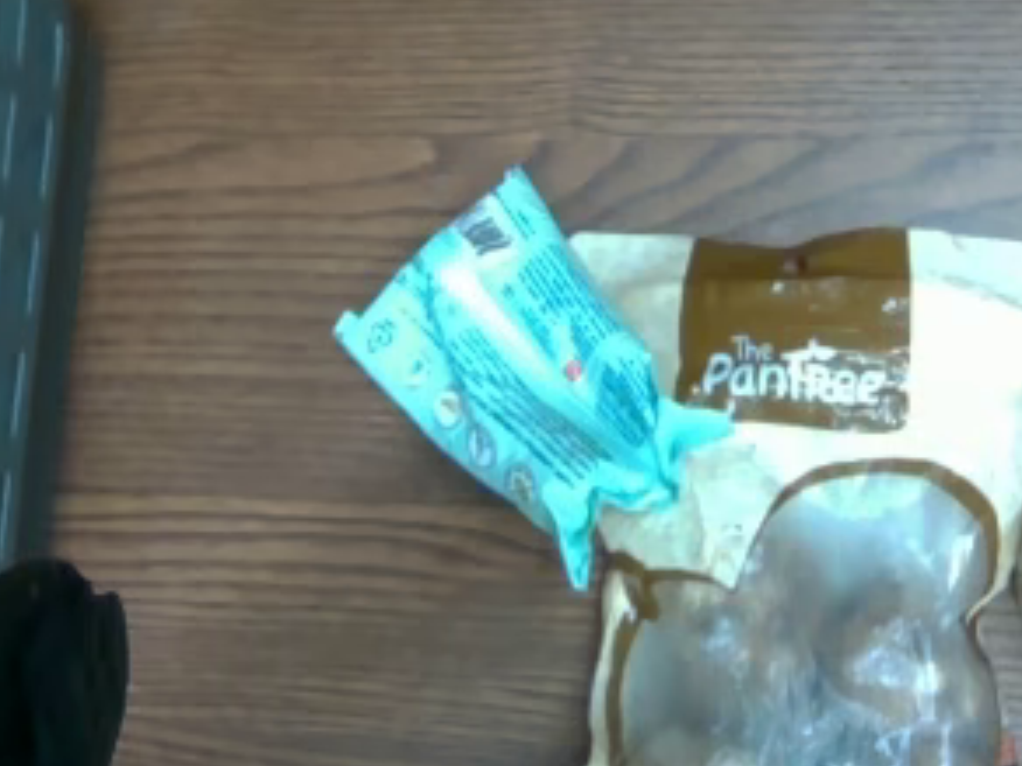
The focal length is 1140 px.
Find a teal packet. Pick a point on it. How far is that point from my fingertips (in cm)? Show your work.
Where the fingertips would meet: at (635, 632), depth ≈ 9.5 cm
Teal packet: at (491, 344), depth ≈ 33.5 cm
Forward = object depth - fingertip depth = 33.5 - 9.5 = 24.0 cm
Right of the fingertips ≈ -4.5 cm
Down from the fingertips ≈ 0.0 cm
Distance = √(forward² + right² + down²) = √(24.0² + (-4.5)² + 0.0²) = 24.4 cm
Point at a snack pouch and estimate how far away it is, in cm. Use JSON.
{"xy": [796, 704], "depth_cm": 31.2}
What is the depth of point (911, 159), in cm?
37.3
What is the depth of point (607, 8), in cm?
39.3
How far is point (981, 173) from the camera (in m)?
0.37
